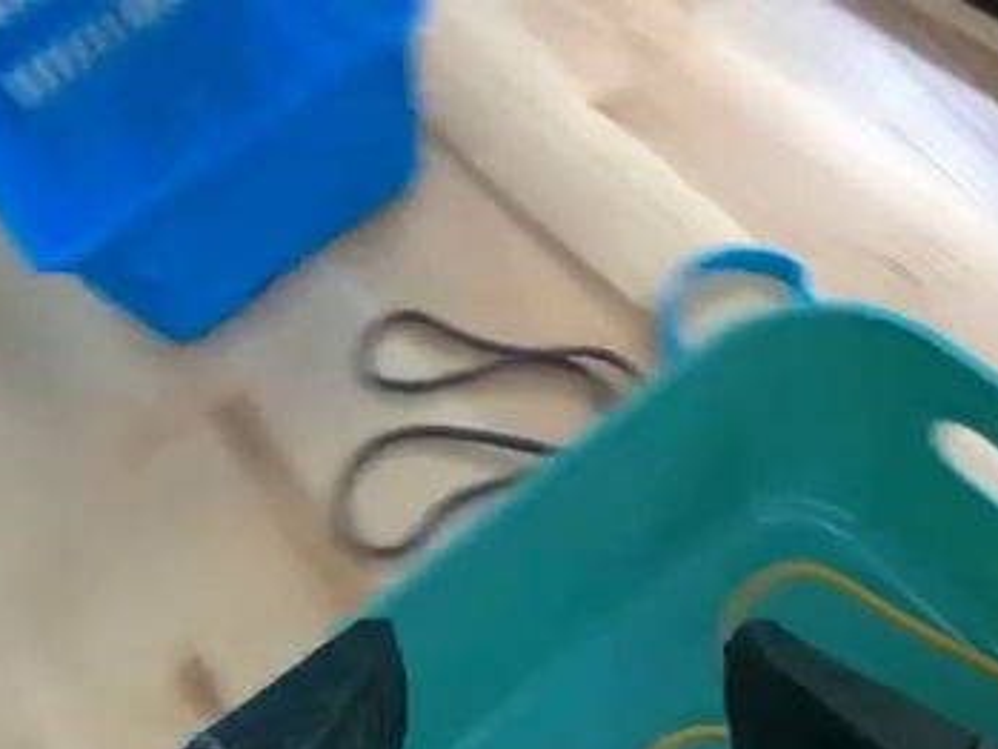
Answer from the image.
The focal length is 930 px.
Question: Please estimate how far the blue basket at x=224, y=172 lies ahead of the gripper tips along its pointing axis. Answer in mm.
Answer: 136

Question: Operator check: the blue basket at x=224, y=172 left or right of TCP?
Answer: left

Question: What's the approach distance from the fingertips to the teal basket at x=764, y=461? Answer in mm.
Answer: 86

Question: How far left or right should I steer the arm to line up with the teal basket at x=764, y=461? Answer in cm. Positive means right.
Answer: 4.6

